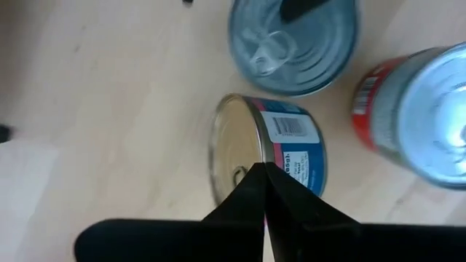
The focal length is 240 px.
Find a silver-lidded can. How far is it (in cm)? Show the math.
Position in the image: (292, 55)
Endpoints: (230, 48), (354, 48)
Size in the image = 354 − 230 = 124 px
True size ≈ 8.3 cm
Distance = focal length × true size ÷ size in the image = 240 × 8.3 ÷ 124 = 16.1 cm
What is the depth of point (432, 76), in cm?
12.9
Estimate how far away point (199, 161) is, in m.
0.207
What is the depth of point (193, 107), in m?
0.197
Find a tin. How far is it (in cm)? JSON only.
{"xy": [266, 131], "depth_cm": 11.6}
